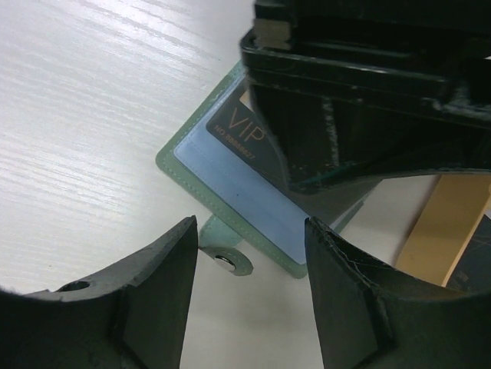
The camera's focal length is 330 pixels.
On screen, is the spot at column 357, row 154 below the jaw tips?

no

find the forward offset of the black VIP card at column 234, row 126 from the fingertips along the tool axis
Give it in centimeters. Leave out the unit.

4.5

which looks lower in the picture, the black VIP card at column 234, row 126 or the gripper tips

the gripper tips

